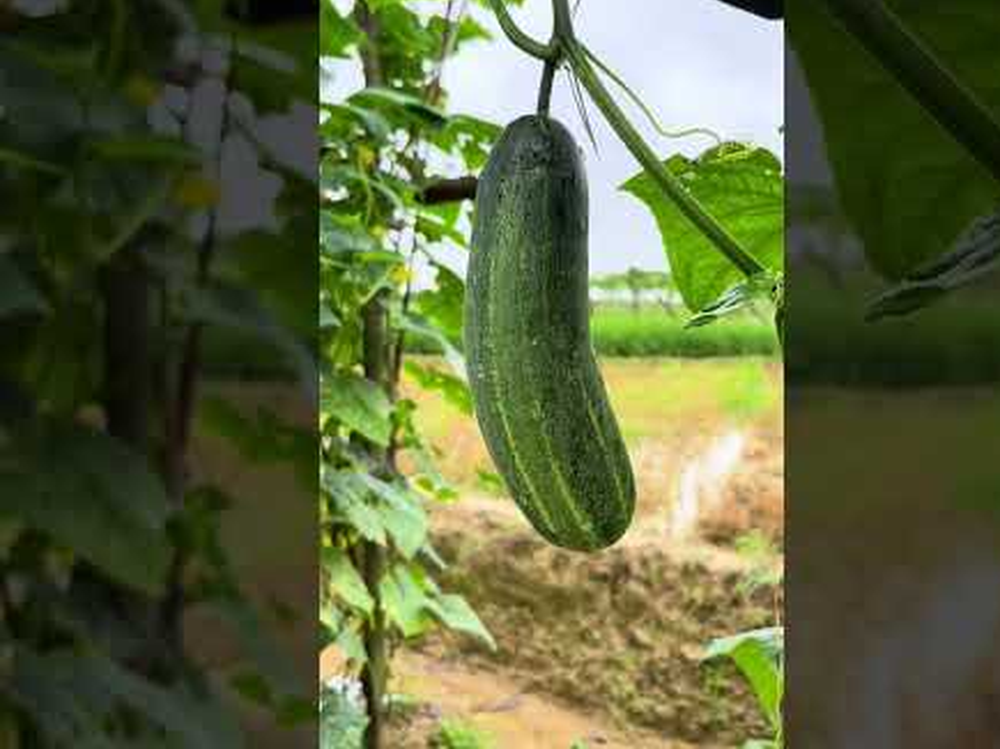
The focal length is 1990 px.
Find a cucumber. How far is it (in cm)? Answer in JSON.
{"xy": [543, 343], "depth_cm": 89.7}
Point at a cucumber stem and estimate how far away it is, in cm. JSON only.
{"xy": [656, 164], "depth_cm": 89.4}
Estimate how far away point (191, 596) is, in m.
0.989
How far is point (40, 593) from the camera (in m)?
0.929
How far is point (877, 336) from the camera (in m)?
1.031
